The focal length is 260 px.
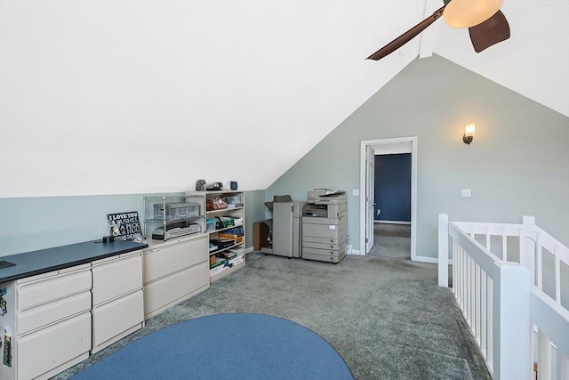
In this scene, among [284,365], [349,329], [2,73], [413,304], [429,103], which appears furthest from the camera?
[429,103]

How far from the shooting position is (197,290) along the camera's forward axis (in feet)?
10.0

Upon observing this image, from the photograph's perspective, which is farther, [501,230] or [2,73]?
[501,230]

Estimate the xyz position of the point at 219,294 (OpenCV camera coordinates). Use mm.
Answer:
(-759, 1209, 3021)

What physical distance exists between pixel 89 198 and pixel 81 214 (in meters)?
0.15

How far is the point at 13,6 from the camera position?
1143mm

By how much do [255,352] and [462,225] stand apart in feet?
9.51

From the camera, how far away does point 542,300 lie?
1.02 metres

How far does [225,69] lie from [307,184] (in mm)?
3147

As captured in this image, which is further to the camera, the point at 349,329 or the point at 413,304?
the point at 413,304

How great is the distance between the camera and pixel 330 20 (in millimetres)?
2305

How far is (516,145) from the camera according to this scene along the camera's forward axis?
3.66m

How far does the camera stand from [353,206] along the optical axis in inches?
183

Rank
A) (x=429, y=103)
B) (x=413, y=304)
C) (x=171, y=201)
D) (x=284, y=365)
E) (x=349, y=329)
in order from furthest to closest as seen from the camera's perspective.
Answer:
(x=429, y=103), (x=171, y=201), (x=413, y=304), (x=349, y=329), (x=284, y=365)

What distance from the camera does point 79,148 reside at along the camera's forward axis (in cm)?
201

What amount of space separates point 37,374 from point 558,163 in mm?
5756

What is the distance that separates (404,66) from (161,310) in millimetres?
4774

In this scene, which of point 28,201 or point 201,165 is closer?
point 28,201

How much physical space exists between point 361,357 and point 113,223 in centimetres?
251

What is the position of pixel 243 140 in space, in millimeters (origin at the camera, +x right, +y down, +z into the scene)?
(-529, -638, 3330)

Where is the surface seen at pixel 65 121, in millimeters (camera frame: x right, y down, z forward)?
(-1472, -460, 1747)

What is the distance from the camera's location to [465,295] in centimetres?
240

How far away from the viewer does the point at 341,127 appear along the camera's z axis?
4695 millimetres
